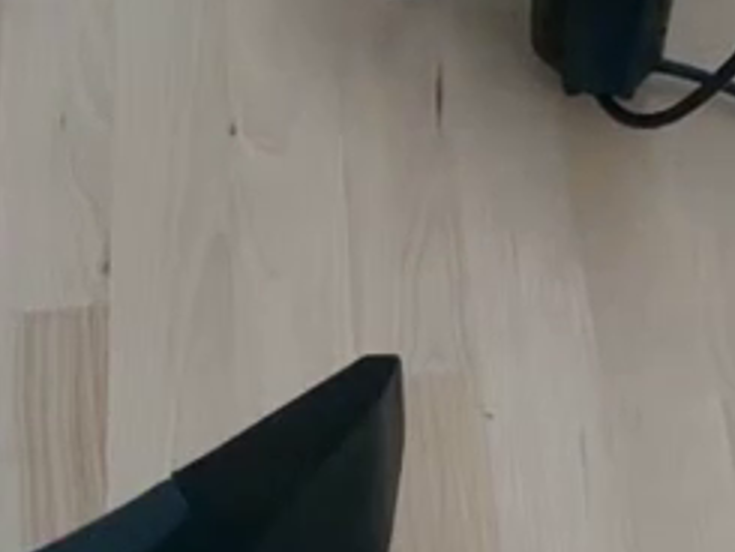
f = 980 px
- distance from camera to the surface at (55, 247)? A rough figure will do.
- 42 centimetres
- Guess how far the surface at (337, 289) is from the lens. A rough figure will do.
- 40 centimetres
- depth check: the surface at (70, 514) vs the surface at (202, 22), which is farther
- The surface at (202, 22)
